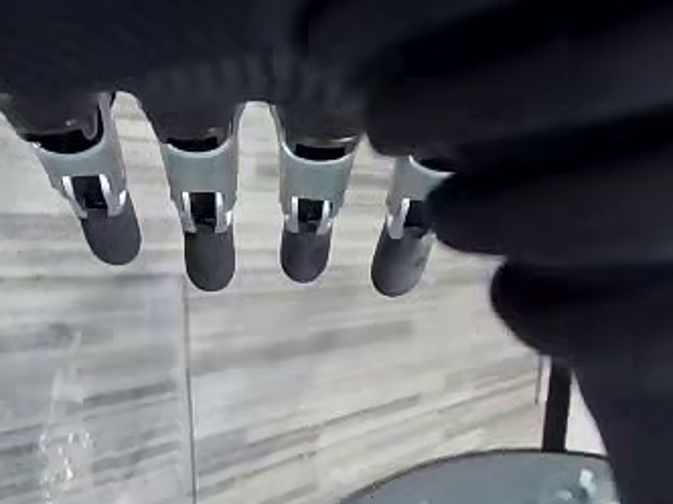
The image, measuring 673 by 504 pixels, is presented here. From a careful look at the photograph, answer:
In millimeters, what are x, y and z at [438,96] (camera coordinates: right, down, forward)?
(11, -16, 68)

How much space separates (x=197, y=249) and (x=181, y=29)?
0.104 m

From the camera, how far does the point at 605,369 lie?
6.3cm

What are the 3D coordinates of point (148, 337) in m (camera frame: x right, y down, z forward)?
(-0.191, 0.086, 0.610)

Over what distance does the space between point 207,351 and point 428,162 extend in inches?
23.08

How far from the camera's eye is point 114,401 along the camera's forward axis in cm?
58.1

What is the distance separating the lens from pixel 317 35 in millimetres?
74

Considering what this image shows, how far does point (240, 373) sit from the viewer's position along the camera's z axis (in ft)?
2.276

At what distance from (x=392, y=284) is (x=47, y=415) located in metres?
0.466

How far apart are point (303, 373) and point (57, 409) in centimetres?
30.6

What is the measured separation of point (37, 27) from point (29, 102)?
2.1cm

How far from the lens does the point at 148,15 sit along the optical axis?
0.271 ft

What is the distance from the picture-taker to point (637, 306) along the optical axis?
0.196 ft

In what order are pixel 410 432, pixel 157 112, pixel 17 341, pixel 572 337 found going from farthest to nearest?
pixel 410 432
pixel 17 341
pixel 157 112
pixel 572 337

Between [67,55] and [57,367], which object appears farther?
[57,367]

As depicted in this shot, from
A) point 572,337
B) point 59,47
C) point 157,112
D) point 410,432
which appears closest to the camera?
point 572,337

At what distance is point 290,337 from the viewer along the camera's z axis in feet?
2.451

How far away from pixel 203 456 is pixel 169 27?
2.107 feet

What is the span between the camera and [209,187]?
15.4cm

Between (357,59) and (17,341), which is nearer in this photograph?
(357,59)

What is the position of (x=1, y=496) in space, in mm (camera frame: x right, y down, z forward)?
(-295, 214, 505)

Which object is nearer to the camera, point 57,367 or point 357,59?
point 357,59

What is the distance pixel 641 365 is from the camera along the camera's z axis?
6.0 centimetres
